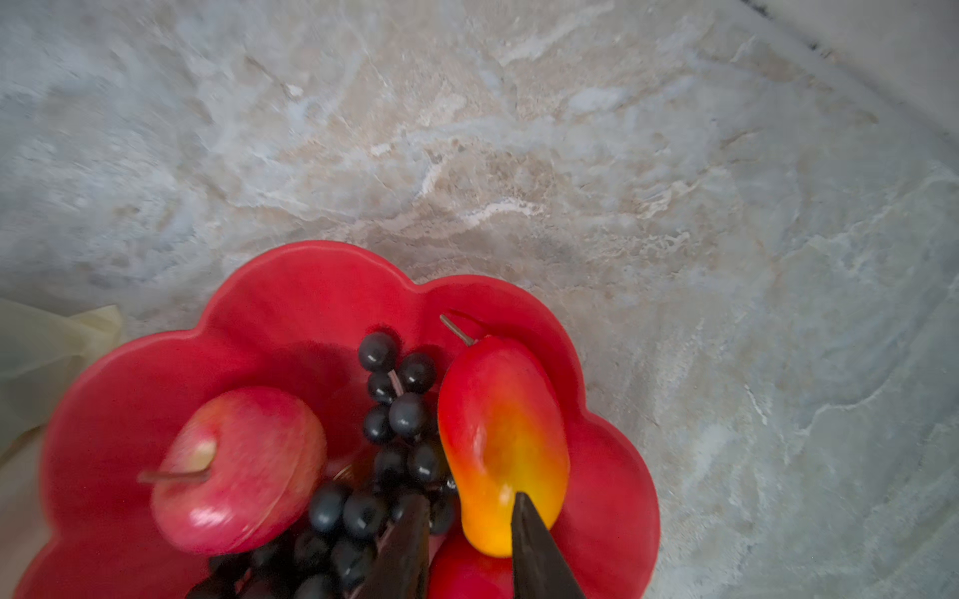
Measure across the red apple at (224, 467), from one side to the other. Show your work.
Actual size ≈ 5.8 cm
Edge pixels: (172, 444), (307, 504)
Apparent size = √((307 - 172)² + (504 - 444)²) = 148 px
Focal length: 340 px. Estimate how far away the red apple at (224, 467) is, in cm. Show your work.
Distance from the camera = focal length · actual size / apparent size = 340 · 5.8 / 148 = 13.3 cm
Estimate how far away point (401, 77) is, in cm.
19.3
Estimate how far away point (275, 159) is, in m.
0.186
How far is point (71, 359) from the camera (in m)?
0.172
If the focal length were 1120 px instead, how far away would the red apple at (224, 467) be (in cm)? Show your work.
Distance from the camera = focal length · actual size / apparent size = 1120 · 5.8 / 148 = 43.9 cm
